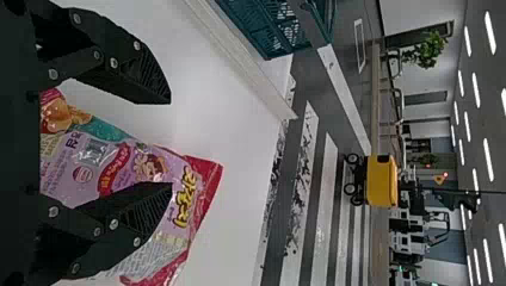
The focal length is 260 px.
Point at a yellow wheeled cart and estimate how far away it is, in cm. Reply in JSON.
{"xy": [372, 190], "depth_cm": 387.6}
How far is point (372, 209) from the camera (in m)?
6.018
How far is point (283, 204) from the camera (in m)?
2.286
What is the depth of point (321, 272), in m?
2.999
